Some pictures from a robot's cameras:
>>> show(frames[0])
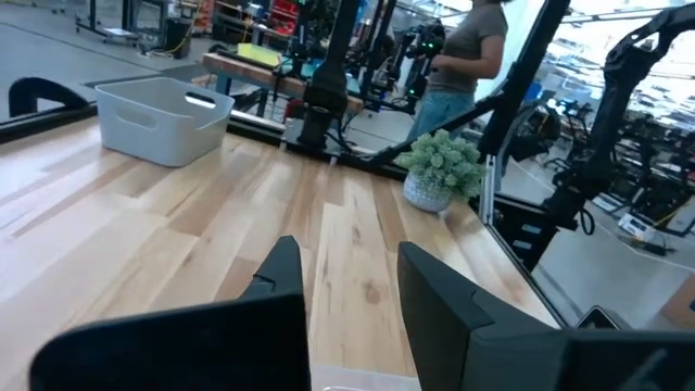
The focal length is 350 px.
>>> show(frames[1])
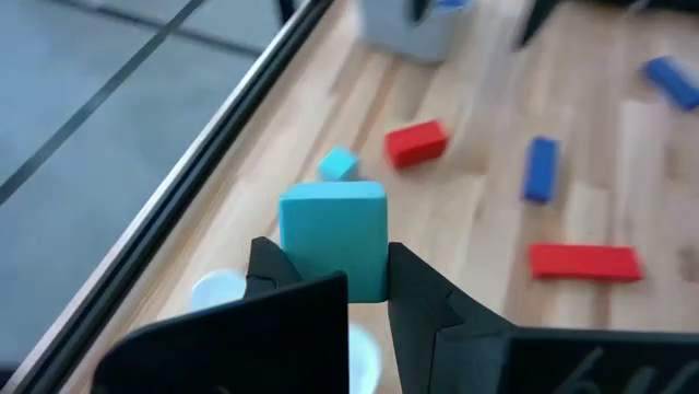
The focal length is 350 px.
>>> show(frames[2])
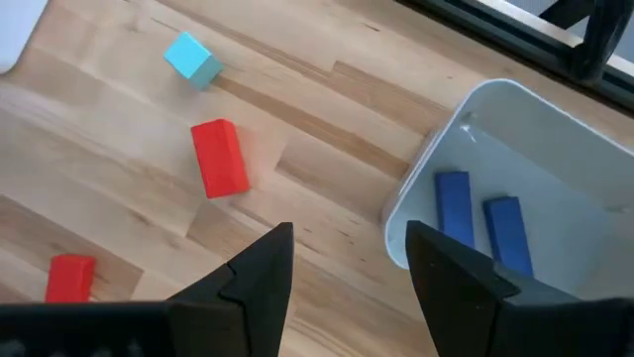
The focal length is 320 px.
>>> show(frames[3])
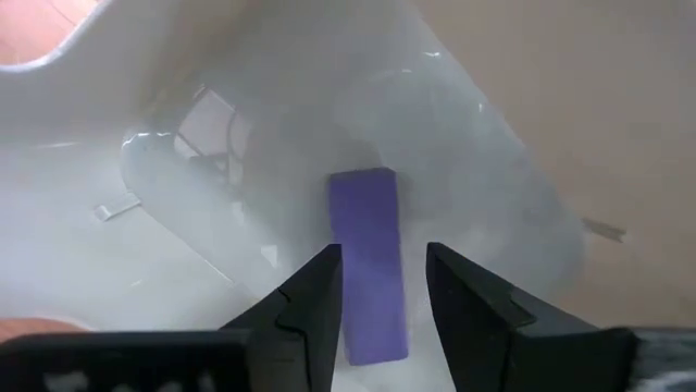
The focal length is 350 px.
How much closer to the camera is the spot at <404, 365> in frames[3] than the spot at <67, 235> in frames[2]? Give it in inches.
4.9 inches
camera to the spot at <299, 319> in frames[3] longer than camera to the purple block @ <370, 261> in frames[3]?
no
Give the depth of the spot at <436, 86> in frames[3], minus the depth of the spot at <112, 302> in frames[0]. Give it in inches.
-5.1 inches
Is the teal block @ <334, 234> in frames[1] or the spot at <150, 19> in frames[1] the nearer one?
the teal block @ <334, 234> in frames[1]
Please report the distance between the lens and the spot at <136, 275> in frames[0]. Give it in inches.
11.9 inches
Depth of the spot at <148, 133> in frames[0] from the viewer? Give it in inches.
18.8 inches
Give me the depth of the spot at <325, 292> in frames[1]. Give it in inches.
2.1 inches
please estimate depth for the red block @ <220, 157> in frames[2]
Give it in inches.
10.2 inches
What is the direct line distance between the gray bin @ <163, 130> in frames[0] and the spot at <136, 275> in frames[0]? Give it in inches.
9.6 inches
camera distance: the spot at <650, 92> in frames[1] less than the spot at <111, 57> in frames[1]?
yes
